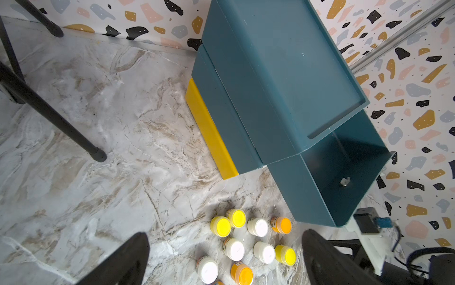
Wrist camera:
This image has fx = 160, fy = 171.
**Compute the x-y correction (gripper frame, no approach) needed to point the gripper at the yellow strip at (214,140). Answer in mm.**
22 to the left, 45 down

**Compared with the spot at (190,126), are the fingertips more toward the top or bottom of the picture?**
bottom

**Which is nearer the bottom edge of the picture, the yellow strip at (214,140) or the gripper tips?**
the gripper tips

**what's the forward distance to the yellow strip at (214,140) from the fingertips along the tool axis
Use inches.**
9.2

